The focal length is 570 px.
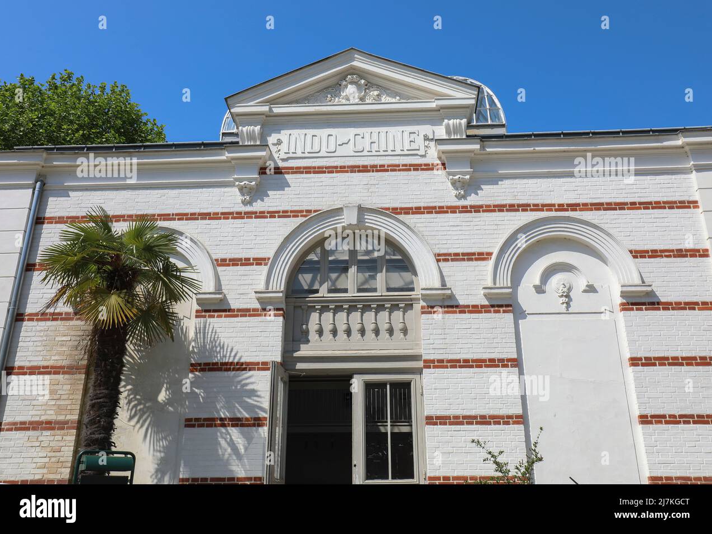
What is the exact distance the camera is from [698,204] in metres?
9.98

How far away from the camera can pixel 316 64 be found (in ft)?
36.4

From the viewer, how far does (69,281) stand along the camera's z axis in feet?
28.2

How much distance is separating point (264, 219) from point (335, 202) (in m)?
1.32

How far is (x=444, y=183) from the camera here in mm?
10363

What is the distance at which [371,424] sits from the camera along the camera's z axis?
9.21 meters

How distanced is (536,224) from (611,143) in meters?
2.06

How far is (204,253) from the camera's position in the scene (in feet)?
33.1

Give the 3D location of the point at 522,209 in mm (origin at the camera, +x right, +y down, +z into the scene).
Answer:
(2937, -1010, 10132)

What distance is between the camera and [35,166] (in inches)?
420

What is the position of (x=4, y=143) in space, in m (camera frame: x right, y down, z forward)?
(-11.45, -4.01, 18.68)

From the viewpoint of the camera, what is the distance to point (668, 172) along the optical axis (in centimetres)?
1025

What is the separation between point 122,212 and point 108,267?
234 centimetres

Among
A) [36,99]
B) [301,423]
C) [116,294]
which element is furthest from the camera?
[36,99]

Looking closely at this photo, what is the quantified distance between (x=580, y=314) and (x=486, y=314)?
1582mm

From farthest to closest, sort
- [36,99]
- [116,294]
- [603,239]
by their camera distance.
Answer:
1. [36,99]
2. [603,239]
3. [116,294]

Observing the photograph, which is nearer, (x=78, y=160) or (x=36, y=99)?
(x=78, y=160)

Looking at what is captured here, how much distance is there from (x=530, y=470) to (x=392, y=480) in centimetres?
207

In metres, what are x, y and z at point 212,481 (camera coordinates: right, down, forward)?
(-2.20, 3.29, 8.80)

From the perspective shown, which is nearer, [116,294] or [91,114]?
[116,294]

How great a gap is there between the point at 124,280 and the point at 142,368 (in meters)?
1.71
